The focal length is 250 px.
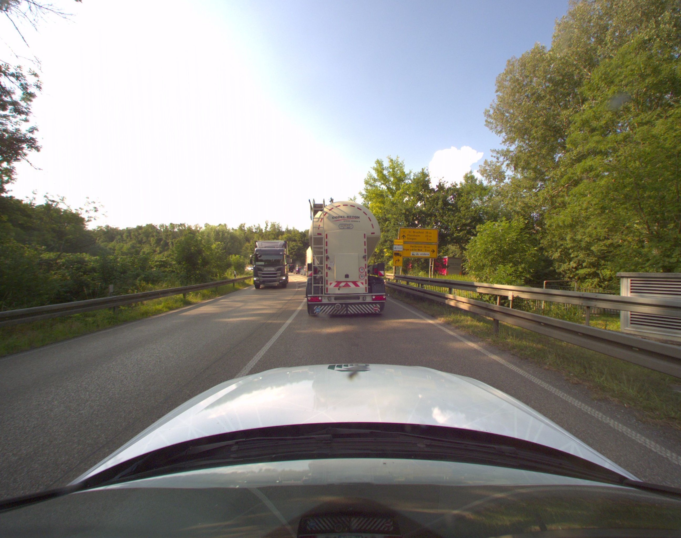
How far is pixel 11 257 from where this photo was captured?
12242 millimetres

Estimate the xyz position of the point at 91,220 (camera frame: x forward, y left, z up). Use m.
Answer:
(17.99, 17.93, 3.31)

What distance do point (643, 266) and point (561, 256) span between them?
662 inches

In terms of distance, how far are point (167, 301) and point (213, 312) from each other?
3.41m

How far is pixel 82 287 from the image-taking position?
627 inches

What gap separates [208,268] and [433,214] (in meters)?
21.2

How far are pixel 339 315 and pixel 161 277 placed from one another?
14.7 metres

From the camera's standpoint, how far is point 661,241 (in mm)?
8352

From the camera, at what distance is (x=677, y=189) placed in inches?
316

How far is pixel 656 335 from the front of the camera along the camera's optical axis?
20.5ft

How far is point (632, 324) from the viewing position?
6548 millimetres

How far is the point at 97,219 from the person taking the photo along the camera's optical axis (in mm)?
18284

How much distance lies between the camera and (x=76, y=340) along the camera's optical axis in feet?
19.2

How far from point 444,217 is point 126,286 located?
24.7m

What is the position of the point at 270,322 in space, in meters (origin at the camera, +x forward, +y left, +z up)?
(7.20, 2.11, -1.52)

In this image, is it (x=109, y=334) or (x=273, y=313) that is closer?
(x=109, y=334)

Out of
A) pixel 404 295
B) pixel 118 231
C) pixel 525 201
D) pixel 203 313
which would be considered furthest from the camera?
pixel 525 201

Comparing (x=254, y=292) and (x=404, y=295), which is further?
(x=254, y=292)

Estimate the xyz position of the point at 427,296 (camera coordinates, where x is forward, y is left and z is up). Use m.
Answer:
(9.34, -3.01, -1.05)

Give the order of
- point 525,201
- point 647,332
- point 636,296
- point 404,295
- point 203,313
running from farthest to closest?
1. point 525,201
2. point 404,295
3. point 203,313
4. point 647,332
5. point 636,296

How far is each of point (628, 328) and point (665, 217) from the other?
14.7 feet

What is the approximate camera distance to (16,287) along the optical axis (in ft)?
37.3
